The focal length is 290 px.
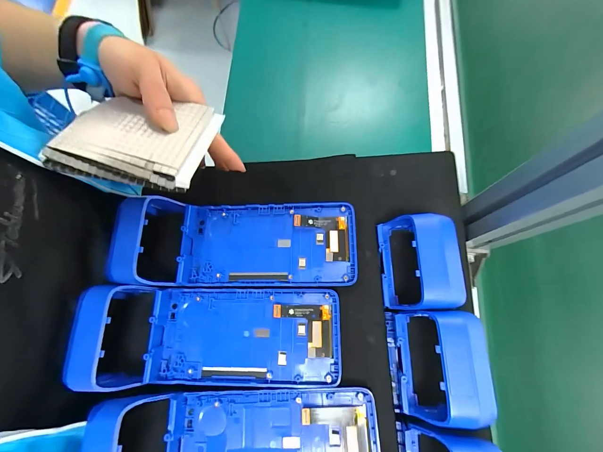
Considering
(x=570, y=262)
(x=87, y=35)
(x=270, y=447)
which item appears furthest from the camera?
(x=570, y=262)

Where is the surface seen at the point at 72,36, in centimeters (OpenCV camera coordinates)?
(-21.4, -17.7, 27.0)

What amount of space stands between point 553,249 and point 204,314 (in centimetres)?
62.5

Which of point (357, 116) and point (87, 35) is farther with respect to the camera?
point (357, 116)

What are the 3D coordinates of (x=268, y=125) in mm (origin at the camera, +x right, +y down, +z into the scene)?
(-98, -294, 848)

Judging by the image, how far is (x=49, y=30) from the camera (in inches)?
11.19

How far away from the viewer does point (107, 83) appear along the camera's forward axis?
0.282m

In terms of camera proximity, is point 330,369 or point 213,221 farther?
point 213,221

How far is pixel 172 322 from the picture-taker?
10.62 inches

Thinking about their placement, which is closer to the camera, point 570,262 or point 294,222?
point 294,222

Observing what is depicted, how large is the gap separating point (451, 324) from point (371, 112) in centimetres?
60.7

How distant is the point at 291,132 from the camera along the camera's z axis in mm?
830

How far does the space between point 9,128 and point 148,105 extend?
108mm

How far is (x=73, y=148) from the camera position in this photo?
229 mm

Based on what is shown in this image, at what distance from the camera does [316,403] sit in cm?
23.7

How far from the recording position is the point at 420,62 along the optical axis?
582 mm

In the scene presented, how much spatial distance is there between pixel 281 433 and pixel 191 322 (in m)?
0.121

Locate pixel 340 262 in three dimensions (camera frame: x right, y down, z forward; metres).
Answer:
(0.037, 0.034, 0.272)

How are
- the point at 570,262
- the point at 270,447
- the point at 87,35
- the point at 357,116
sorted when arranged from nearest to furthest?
1. the point at 270,447
2. the point at 87,35
3. the point at 570,262
4. the point at 357,116

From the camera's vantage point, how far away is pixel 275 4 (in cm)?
51.6

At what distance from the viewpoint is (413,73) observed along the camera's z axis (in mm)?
607

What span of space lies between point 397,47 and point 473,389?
0.579 meters

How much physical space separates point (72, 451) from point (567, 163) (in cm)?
46.3
